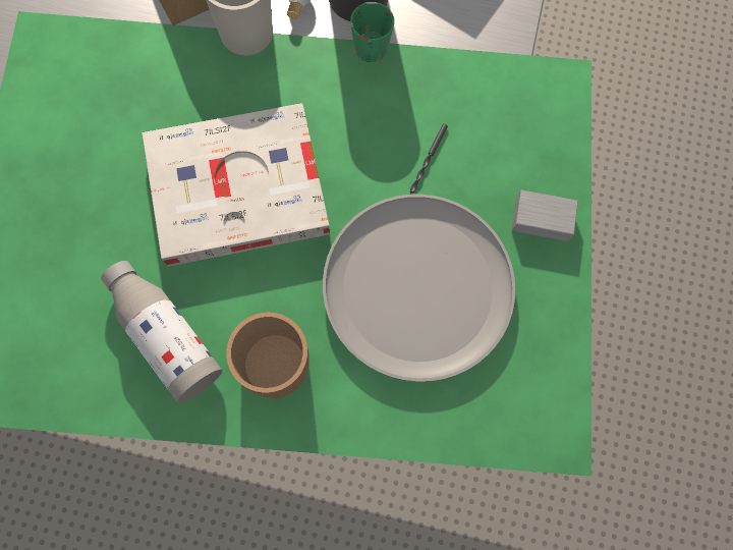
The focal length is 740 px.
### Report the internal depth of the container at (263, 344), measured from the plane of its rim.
Approx. 7.4 centimeters.

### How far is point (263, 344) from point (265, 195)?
Approx. 14.6 centimeters.

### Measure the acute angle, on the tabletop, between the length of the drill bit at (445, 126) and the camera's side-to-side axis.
Approx. 64°.

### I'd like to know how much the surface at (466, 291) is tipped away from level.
Approx. 0°.

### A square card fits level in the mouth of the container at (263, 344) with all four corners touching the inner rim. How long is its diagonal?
Approx. 6.2 centimeters.

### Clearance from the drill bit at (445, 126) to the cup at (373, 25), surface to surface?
Approx. 10.0 centimeters.

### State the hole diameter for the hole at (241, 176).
Approx. 5.4 centimeters.

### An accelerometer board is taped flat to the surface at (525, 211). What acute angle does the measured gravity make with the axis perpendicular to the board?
Approx. 0°.

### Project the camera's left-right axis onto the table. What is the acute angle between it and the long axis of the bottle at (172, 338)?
Approx. 51°.

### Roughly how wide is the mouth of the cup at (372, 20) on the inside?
Approx. 4.1 centimeters.

